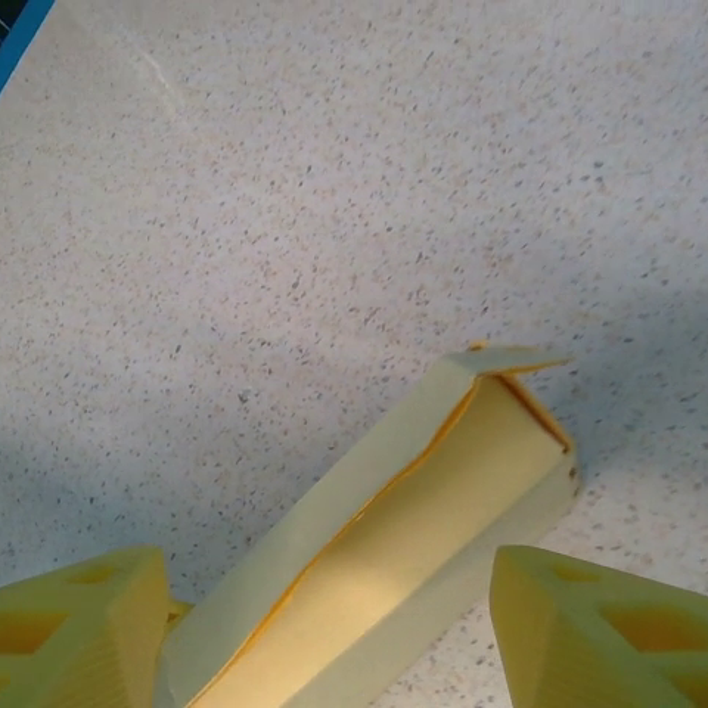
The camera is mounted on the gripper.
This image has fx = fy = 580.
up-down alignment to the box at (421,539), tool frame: 0.04 m down
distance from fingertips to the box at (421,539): 0.07 m
